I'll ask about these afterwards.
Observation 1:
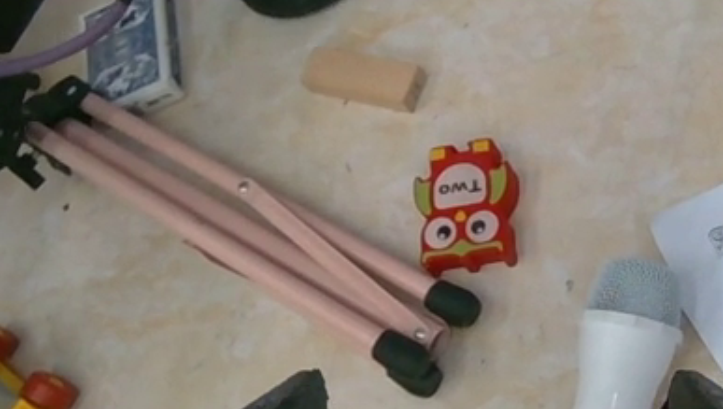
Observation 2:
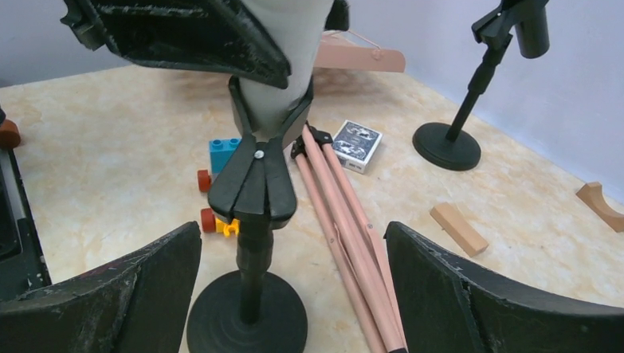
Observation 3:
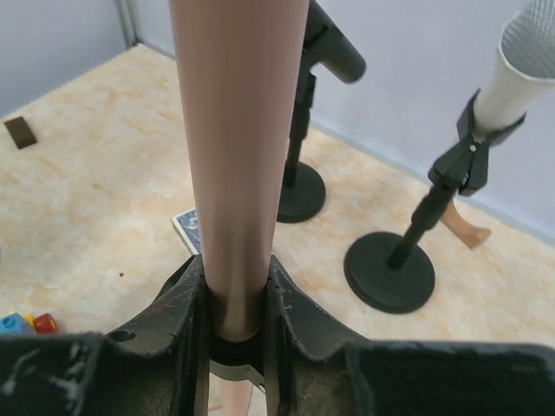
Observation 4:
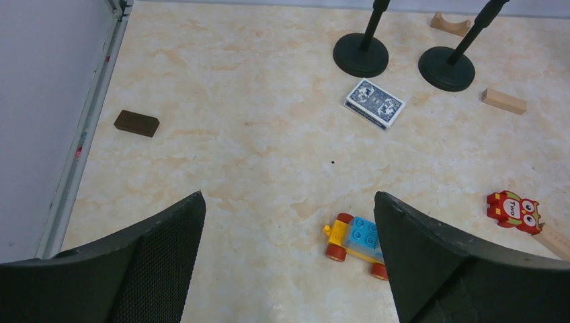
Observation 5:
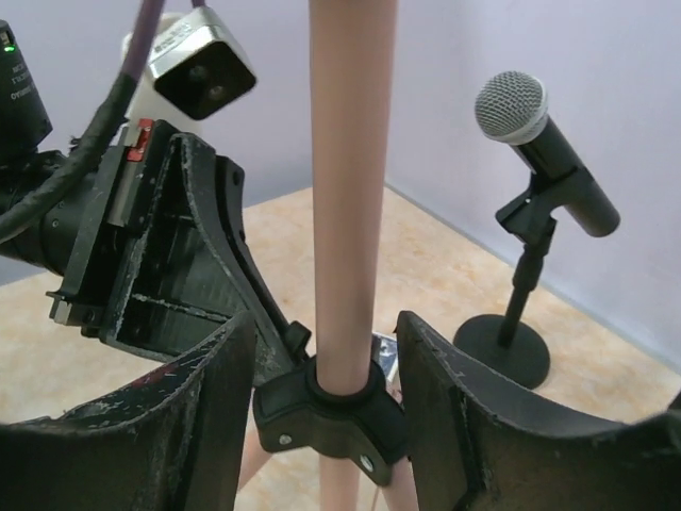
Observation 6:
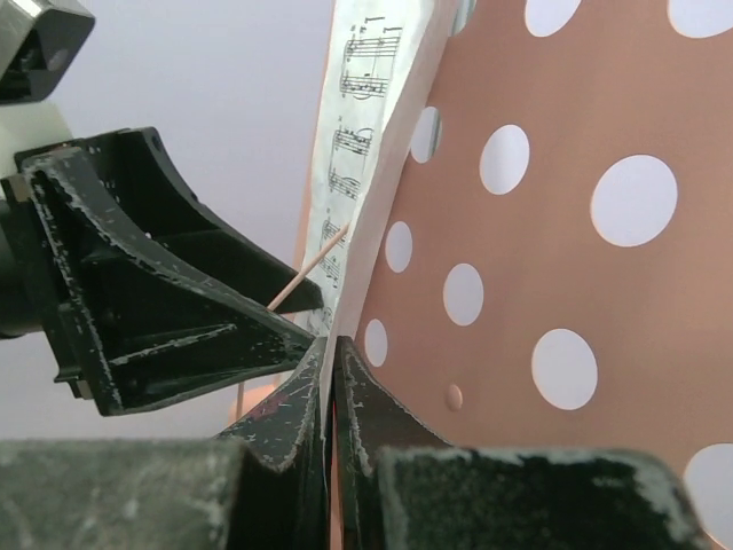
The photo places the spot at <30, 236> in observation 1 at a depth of 0.585 m.
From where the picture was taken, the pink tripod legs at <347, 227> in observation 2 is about 0.362 m away.
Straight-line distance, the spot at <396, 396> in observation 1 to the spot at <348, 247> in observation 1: 0.084 m.
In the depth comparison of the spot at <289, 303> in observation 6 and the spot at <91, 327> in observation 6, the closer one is the spot at <91, 327> in observation 6.
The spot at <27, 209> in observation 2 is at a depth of 0.374 m.
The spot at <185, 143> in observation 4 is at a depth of 0.458 m.
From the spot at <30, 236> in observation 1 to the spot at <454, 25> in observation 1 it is 0.315 m.
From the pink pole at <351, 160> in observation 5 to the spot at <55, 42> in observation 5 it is 0.616 m.
